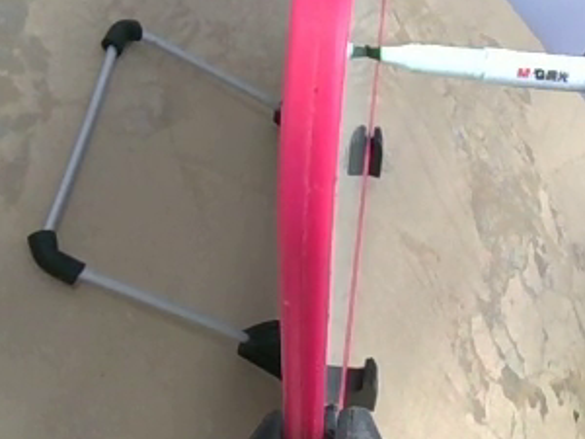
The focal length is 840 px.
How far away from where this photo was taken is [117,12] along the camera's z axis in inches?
17.81

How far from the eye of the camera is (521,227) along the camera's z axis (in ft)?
2.037

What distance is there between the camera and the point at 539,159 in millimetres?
693

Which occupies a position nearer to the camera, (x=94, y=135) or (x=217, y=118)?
(x=94, y=135)

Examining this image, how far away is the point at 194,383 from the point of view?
371 mm

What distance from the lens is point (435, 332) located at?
0.498m

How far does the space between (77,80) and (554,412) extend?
1.179 ft

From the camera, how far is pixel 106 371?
1.139 feet

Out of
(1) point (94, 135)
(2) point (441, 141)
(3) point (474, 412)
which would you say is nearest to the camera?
(1) point (94, 135)

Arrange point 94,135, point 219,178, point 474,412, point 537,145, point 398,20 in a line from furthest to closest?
point 537,145 → point 398,20 → point 474,412 → point 219,178 → point 94,135

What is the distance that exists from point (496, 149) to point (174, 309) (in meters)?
0.358

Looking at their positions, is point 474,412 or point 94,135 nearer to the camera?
point 94,135

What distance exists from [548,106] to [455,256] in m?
0.276

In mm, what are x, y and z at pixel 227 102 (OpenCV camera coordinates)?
(-35, -64, 473)

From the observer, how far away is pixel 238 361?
1.288 feet

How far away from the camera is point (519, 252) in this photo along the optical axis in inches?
23.81

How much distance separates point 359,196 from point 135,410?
216mm

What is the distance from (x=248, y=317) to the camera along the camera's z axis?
40.8cm

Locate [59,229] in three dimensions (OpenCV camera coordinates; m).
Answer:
(-0.098, 0.005, 0.366)

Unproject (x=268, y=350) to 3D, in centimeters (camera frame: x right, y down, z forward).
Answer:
(-1.1, 6.2, 39.6)

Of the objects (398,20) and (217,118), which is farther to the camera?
(398,20)

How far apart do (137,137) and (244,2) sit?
0.493 feet
